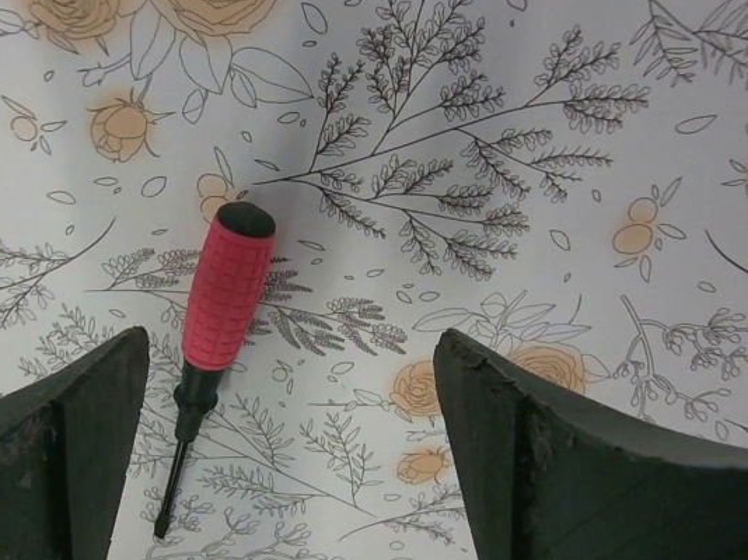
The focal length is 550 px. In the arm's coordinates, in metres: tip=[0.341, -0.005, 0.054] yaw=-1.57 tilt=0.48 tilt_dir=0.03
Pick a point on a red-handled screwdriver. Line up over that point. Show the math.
Red-handled screwdriver: at (230, 279)
Spot straight below the gripper: (291, 278)
Offset right in the picture ≈ -0.018 m
Offset up in the picture ≈ 0.009 m
Picture right, in the arm's axes = (cos(yaw), sin(yaw)) = (cos(-1.57), sin(-1.57)) = (0.001, -1.000)
Picture up, in the arm's axes = (-sin(yaw), cos(yaw)) = (1.000, 0.001)
Move = offset right · picture right + offset up · picture up = -0.018 · (0.001, -1.000) + 0.009 · (1.000, 0.001) = (0.009, 0.018) m
New position = tip + move = (0.341, -0.005) + (0.009, 0.018) = (0.350, 0.013) m
Length of the move = √(0.009² + 0.018²) = 0.02012 m
Already lined up (within 0.02 m)? 0.02012 ≥ 0.02, so no
